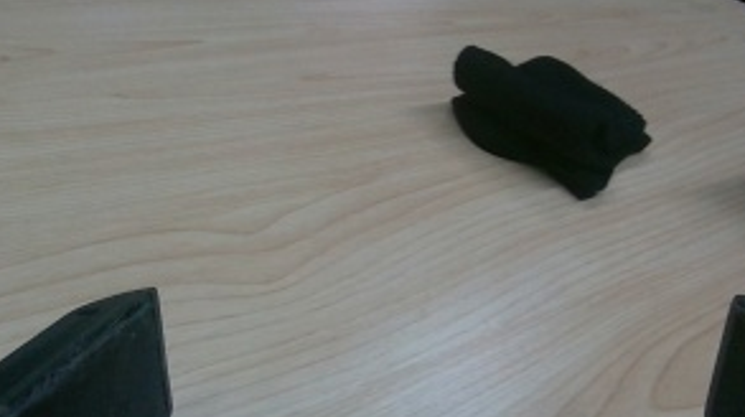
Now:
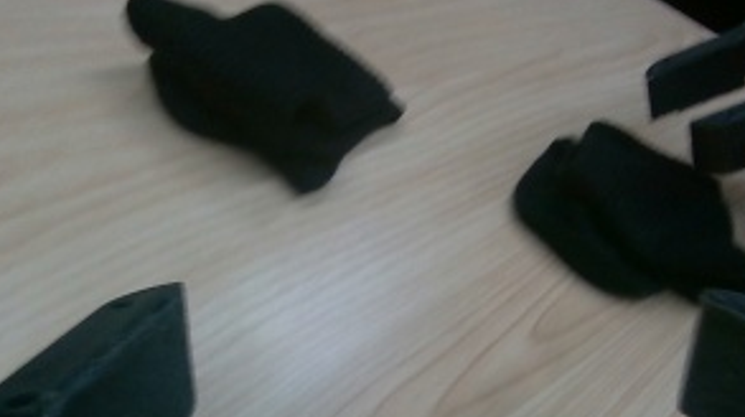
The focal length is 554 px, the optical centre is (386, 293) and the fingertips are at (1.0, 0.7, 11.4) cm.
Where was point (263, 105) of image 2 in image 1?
[566, 125]
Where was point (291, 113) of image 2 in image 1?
[590, 130]
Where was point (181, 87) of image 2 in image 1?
[487, 116]
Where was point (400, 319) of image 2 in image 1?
[682, 291]
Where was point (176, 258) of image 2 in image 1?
[502, 235]
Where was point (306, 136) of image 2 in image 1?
[592, 152]
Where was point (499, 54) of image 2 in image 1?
[716, 101]
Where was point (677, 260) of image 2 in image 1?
out of view
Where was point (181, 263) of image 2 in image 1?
[507, 238]
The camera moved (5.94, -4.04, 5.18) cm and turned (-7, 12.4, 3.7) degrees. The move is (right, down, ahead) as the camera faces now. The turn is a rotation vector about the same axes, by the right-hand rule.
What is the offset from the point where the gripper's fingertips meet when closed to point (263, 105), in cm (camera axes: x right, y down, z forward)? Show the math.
In image 1: (566, 125)
Lens distortion: small
With the camera's turn undone = (566, 125) rotated by (7, -12.4, -3.7) degrees = (432, 49)
Parallax in x = 432 - 263 = 169 px
Pixels from centre = 432 - 386 = 46 px
Depth = (focal length * move right - pixels from centre * move ahead) / parallax = (554 * 5.94 - 46 * 5.18) / 169 = (3290.76 - 238.28) / 169 = 3052.48 / 169 = 18.1 cm
Right of the camera = (x - centre x) * depth / focal length = (263 - 386) * 18.1 / 554 = -4.0 cm
Down from the camera = (y - centre y) * depth / focal length = (105 - 293) * 18.1 / 554 = -6.1 cm
From the fingertips = (right, down, depth) - fingertips = (-4.0, -6.1, 18.1) - (1.0, 0.7, 11.4) = (-5.0, -6.8, 6.7) cm
Between the fingers? no
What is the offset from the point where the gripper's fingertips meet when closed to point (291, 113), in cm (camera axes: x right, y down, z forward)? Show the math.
In image 1: (590, 130)
Lens distortion: small
With the camera's turn undone = (590, 130) rotated by (7, -12.4, -3.7) degrees = (455, 55)
Parallax in x = 455 - 291 = 164 px
Pixels from centre = 455 - 386 = 69 px
Depth = (focal length * move right - pixels from centre * move ahead) / parallax = (554 * 5.94 - 69 * 5.18) / 164 = (3290.76 - 357.42) / 164 = 2933.34 / 164 = 17.9 cm
Right of the camera = (x - centre x) * depth / focal length = (291 - 386) * 17.9 / 554 = -3.1 cm
Down from the camera = (y - centre y) * depth / focal length = (113 - 293) * 17.9 / 554 = -5.8 cm
From the fingertips = (right, down, depth) - fingertips = (-3.1, -5.8, 17.9) - (1.0, 0.7, 11.4) = (-4.1, -6.5, 6.5) cm
Between the fingers? no
